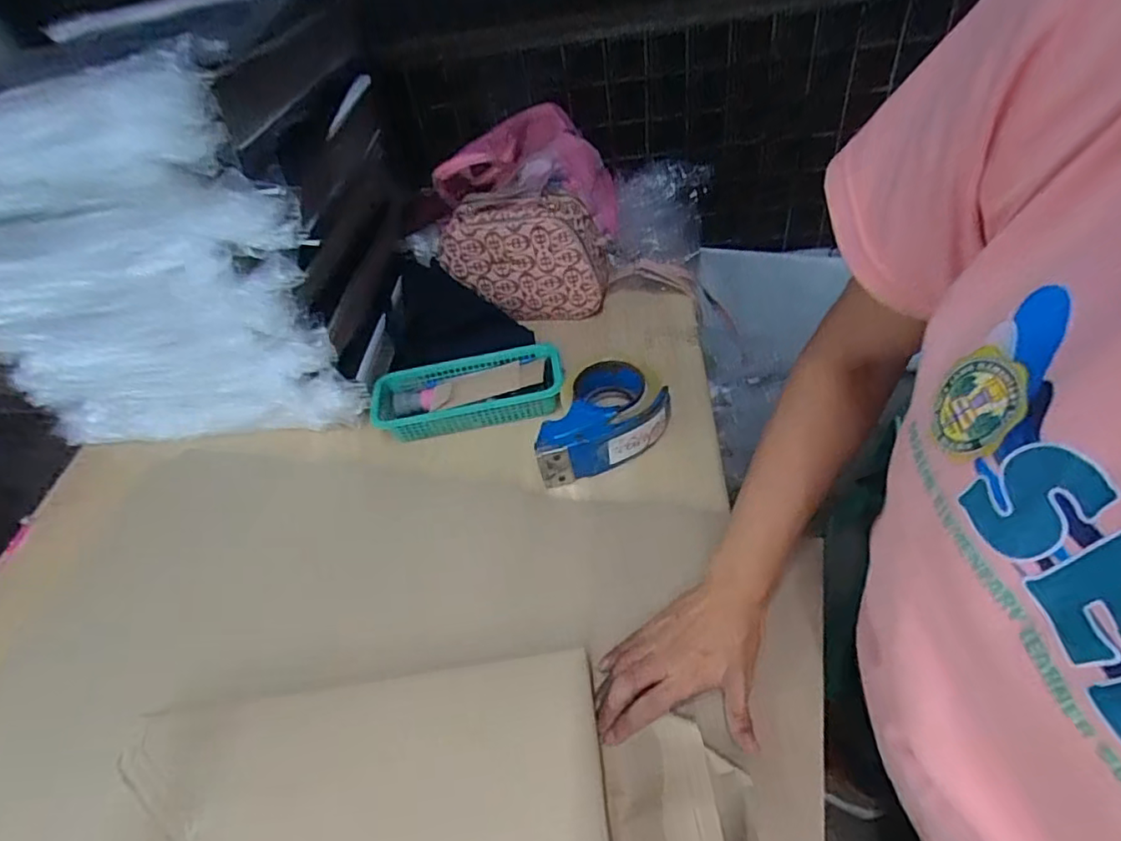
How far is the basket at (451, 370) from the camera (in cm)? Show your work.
Opposite edges: (370, 412), (564, 376)
Physical span ≈ 23.7 cm
Span in pixels = √((564 − 370)² + (412 − 376)²) = 197 px
Focal length ≈ 600 px
Distance from the camera = focal length × physical span ÷ span in pixels = 600 × 23.7 ÷ 197 = 72.2 cm
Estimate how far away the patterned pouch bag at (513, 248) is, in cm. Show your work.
Opposite edges: (438, 255), (608, 255)
Physical span ≈ 22.6 cm
Span in pixels = 608 − 438 = 170 px
Distance from the camera = focal length × physical span ÷ span in pixels = 600 × 22.6 ÷ 170 = 79.8 cm
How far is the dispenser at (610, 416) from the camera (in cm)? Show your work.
Opposite edges: (637, 368), (548, 487)
Physical span ≈ 16.6 cm
Span in pixels = √((637 − 548)² + (487 − 368)²) = 149 px
Distance from the camera = focal length × physical span ÷ span in pixels = 600 × 16.6 ÷ 149 = 66.8 cm
